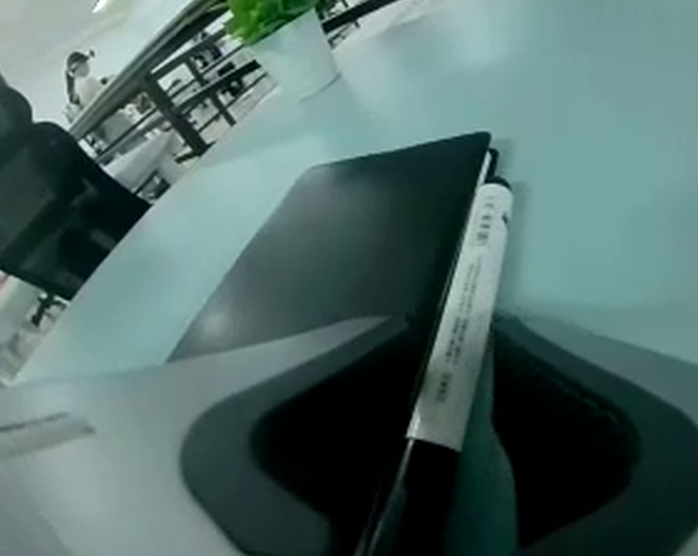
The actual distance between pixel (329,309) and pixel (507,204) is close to 9 cm.
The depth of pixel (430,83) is 30 cm.
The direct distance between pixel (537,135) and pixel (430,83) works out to 16 cm.
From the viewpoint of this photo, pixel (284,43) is 42 cm away.
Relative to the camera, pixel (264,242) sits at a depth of 24 cm.
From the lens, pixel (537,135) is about 17 cm away.
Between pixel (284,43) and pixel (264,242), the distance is 32 cm.
